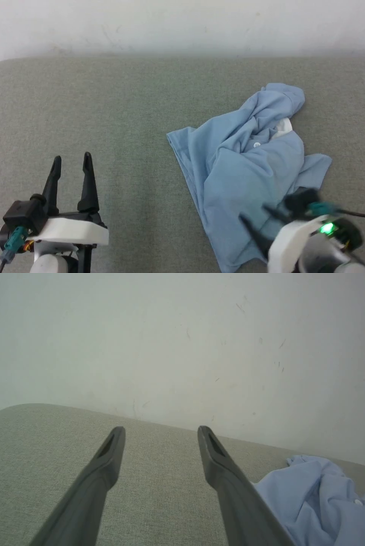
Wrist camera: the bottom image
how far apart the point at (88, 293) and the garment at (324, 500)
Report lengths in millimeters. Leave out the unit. 640
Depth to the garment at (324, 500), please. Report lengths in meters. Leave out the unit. 0.242
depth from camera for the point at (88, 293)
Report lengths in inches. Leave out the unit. 18.2
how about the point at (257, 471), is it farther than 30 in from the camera no
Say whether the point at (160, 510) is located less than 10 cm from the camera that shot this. no
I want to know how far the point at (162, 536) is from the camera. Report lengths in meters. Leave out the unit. 0.213
